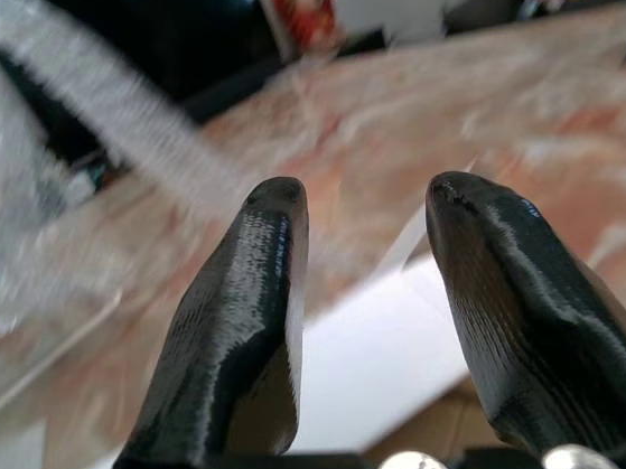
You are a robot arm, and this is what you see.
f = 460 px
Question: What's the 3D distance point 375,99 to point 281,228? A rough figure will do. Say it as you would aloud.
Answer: six hundred forty-five millimetres

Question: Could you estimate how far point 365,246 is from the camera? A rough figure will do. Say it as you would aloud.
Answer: three hundred eleven millimetres

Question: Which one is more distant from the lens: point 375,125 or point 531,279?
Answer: point 375,125

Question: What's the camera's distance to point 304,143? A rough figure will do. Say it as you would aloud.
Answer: six hundred four millimetres

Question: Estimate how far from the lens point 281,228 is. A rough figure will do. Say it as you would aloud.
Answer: seventy millimetres

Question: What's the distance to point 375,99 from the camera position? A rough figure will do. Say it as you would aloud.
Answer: six hundred seventy-five millimetres

